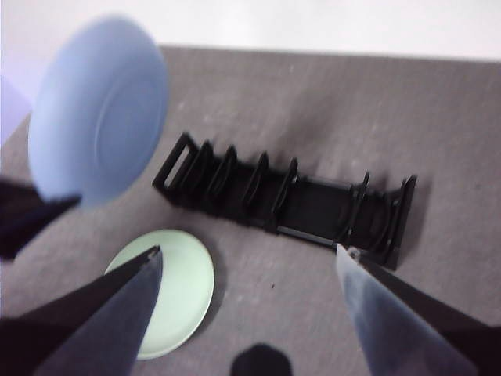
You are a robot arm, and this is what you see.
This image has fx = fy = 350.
the held blue plate seen at (x=98, y=122) alignment move from the gripper's centerline ... 149 millimeters left / 8 millimeters up
fingertip plane to the held blue plate seen at (x=98, y=122) ... 218 millimeters
